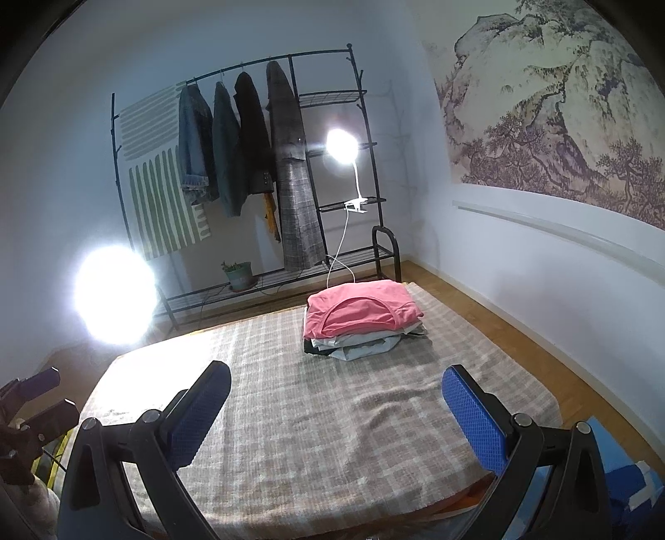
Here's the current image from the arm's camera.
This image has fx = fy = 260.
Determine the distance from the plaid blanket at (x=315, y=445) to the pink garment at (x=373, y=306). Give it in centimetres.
Around 33cm.
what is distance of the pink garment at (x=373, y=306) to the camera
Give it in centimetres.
That's 58cm.
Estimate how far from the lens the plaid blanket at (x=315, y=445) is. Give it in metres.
Close to 0.35m.
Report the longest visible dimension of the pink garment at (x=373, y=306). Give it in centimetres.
I'd guess 25cm.
